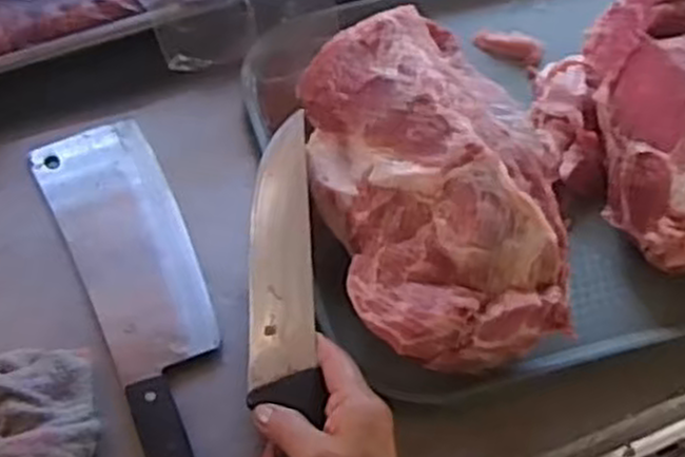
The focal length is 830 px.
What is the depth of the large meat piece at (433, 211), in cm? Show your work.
Opposite edges: (371, 16), (501, 363)
Physical span: about 25.5 cm
Apparent span = sqrt((501 - 371)^2 + (363 - 16)^2) = 371 px
Distance = focal length * physical span / apparent span = 830 * 25.5 / 371 = 57.0 cm
